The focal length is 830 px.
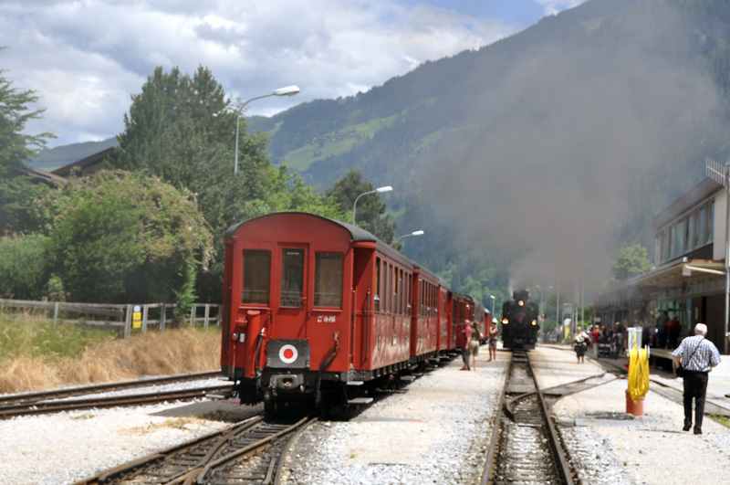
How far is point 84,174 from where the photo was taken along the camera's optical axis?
5169cm

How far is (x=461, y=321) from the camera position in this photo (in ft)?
119

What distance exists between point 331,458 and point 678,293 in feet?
118

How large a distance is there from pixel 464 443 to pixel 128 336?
15.3m

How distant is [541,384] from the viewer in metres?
24.2

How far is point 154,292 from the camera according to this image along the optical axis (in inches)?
1248

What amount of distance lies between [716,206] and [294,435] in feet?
90.7

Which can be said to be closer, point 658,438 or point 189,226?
point 658,438

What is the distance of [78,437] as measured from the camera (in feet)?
36.1

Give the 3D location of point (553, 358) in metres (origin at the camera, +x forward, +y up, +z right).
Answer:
(43.78, -6.10, 9.92)

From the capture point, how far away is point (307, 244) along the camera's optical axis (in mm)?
13383

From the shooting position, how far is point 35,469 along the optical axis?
348 inches

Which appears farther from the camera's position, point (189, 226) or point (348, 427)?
point (189, 226)

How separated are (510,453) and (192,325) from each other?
21.9m

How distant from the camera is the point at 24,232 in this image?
130 ft

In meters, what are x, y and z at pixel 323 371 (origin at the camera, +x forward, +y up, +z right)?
(12.95, -2.00, -0.65)

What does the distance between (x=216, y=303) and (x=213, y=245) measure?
369 centimetres

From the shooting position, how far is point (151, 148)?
42.7m

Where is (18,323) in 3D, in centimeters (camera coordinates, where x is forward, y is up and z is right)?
(2020, -197, -841)

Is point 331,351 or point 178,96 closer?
point 331,351

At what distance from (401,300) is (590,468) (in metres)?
7.67

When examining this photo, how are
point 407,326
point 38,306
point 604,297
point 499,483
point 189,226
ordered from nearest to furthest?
point 499,483 → point 407,326 → point 38,306 → point 189,226 → point 604,297

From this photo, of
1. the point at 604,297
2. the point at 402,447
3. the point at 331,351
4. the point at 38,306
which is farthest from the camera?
the point at 604,297
